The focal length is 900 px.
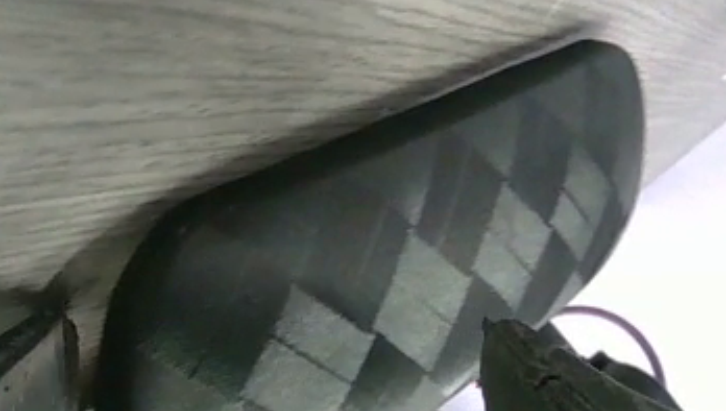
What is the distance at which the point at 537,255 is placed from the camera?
7.24 inches

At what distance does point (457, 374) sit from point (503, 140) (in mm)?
46

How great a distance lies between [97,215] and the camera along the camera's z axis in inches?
4.92

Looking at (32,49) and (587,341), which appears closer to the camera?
(32,49)

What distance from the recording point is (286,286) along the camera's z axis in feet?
0.46

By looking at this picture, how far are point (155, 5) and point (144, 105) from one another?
0.02 meters

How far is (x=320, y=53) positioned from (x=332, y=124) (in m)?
0.03

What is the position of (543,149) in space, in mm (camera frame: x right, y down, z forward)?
(35, -11, 181)

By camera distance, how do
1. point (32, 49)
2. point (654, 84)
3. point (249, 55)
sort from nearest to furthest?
1. point (32, 49)
2. point (249, 55)
3. point (654, 84)

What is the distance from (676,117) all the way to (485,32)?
1.152 feet

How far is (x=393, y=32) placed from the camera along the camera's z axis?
0.468 ft

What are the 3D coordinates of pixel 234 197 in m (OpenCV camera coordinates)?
(-0.020, -0.001, 0.139)

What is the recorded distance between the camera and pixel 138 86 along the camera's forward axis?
10.5 centimetres

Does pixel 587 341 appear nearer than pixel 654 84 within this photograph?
No

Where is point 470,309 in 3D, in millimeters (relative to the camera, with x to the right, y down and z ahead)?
(20, 19, 170)

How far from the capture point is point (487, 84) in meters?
0.18

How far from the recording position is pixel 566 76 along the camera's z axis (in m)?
0.19

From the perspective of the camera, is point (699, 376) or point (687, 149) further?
point (699, 376)

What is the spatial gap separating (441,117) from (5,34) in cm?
9.6

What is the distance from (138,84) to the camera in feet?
0.34

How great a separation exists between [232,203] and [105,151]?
0.097 feet

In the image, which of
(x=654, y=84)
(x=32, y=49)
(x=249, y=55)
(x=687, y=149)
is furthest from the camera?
(x=687, y=149)

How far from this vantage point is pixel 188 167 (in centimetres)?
13.3
